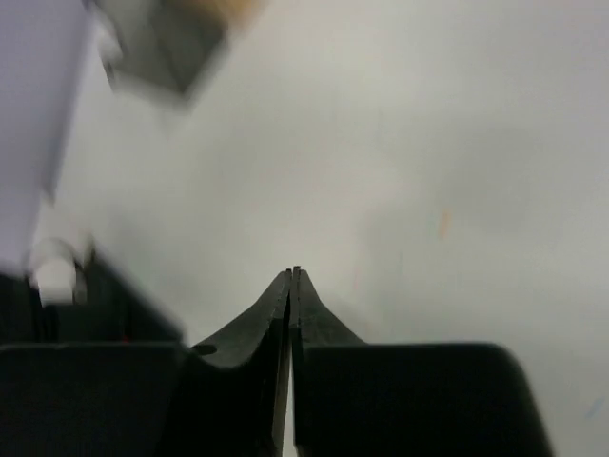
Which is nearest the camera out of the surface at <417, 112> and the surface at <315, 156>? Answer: Looking at the surface at <417, 112> and the surface at <315, 156>, the camera sits closer to the surface at <417, 112>.
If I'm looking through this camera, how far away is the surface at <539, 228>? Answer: The estimated depth of the surface at <539, 228> from the camera is 0.158 m.
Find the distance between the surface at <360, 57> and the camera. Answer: From where the picture was taken, the surface at <360, 57> is about 0.224 m away.
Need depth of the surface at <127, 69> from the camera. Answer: As far as I can tell, the surface at <127, 69> is 0.269 m from the camera.
